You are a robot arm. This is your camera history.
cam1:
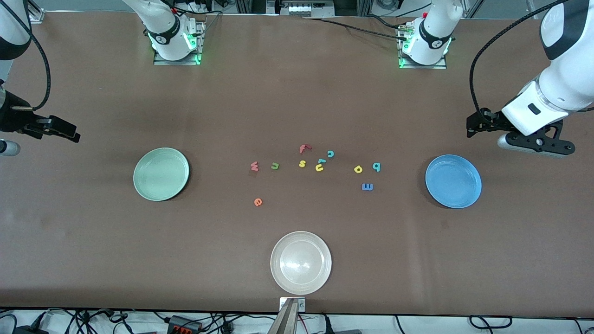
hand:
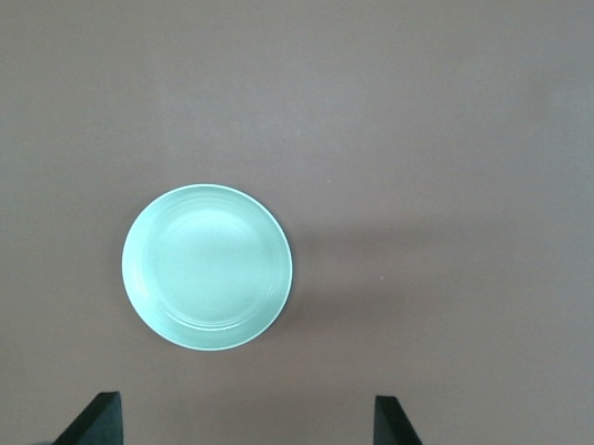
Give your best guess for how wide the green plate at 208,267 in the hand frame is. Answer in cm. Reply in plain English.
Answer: It measures about 20.2 cm.
